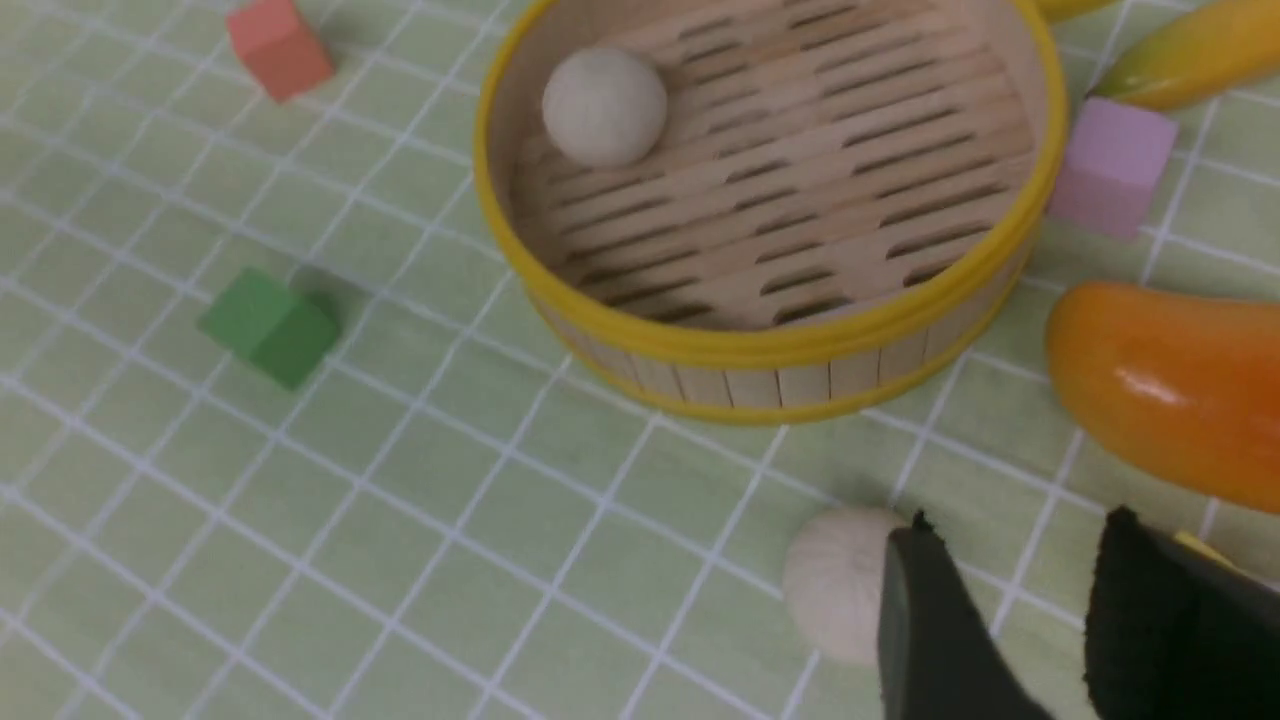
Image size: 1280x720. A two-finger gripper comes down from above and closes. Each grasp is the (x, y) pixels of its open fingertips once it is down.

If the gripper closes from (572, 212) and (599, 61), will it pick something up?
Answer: Yes

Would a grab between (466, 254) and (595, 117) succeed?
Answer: No

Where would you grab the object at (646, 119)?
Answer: [[535, 163], [694, 101]]

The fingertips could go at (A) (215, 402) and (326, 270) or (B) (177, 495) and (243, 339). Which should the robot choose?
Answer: A

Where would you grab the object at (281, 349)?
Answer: [[248, 416], [306, 269]]

